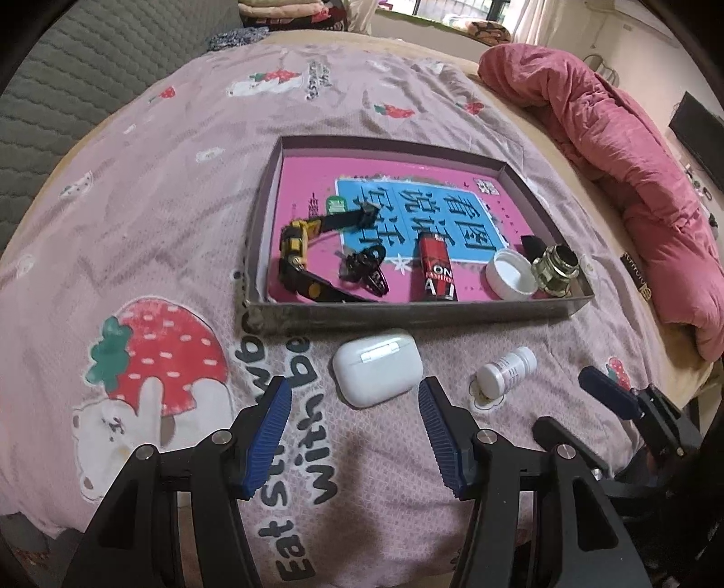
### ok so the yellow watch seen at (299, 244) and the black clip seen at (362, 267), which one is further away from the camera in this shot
My answer is the black clip.

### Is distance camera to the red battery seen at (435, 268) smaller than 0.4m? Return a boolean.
true

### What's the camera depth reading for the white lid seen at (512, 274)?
The white lid seen at (512, 274) sits about 0.226m away.

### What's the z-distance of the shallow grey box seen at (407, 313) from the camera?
It's about 0.176m away.

